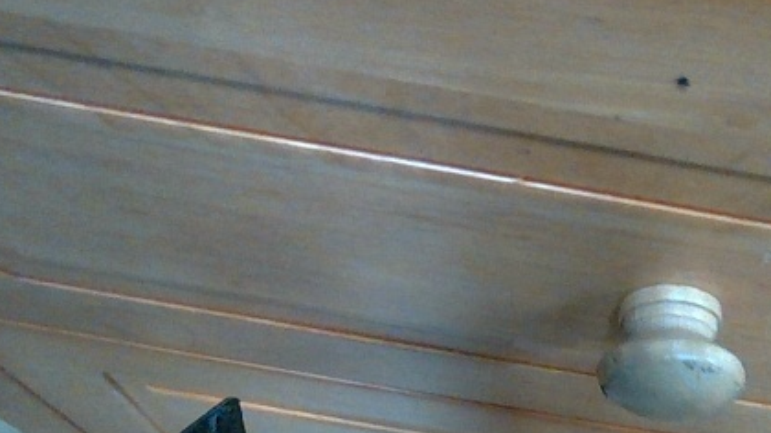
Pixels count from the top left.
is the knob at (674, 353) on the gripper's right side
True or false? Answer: true
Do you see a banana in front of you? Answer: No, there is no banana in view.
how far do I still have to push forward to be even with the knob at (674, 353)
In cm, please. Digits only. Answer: 1.5
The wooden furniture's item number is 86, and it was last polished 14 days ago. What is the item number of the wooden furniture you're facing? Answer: It's 86.
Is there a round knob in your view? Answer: Yes, there is.
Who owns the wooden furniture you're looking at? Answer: I can't tell from the photo.
